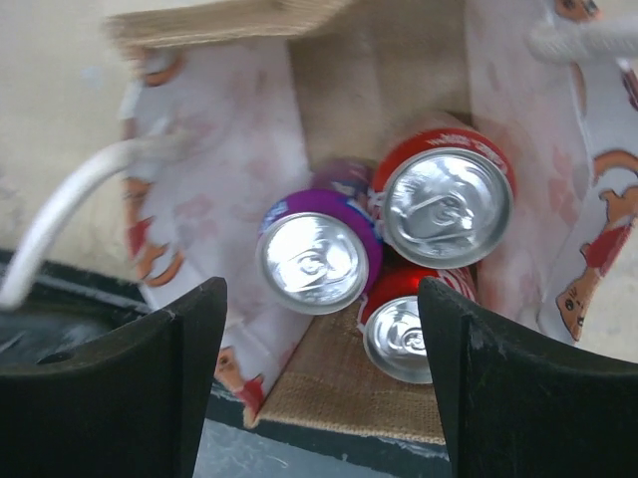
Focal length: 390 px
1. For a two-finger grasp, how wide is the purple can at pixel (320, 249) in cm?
5.8 cm.
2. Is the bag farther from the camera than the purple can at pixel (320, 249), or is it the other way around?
The bag.
